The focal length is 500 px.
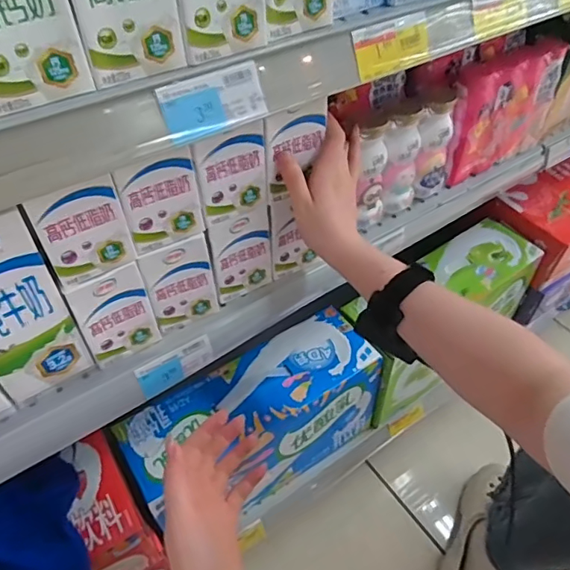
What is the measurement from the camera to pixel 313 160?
473mm

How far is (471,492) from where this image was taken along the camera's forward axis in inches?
34.87

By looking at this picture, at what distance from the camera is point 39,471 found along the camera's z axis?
0.518 meters

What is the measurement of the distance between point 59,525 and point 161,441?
0.461 ft

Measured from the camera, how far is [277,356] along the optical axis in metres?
0.687

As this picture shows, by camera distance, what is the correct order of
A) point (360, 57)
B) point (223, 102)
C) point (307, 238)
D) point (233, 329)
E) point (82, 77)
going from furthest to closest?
point (233, 329) → point (307, 238) → point (360, 57) → point (223, 102) → point (82, 77)

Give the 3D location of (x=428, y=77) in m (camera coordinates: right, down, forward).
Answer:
(0.176, -0.254, 0.619)

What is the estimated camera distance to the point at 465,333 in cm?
40.0

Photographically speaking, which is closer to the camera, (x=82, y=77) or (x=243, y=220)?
(x=82, y=77)

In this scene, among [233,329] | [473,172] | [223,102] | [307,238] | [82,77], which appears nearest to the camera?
[82,77]

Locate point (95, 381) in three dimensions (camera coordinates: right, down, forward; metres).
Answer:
(-0.185, 0.094, 0.489)

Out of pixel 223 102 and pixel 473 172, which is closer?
pixel 223 102

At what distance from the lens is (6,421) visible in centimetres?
44.7

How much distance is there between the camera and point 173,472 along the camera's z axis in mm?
343

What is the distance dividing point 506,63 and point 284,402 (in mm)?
491

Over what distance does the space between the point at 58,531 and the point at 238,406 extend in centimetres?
23.0

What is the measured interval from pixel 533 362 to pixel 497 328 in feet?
0.118

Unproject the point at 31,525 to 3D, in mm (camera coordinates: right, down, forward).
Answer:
(-240, 228, 473)

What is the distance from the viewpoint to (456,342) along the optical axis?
404mm

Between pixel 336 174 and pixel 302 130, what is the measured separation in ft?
0.165

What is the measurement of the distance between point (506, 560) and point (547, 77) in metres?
0.662

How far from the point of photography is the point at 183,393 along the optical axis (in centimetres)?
64.9

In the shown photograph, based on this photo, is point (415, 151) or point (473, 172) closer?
point (415, 151)
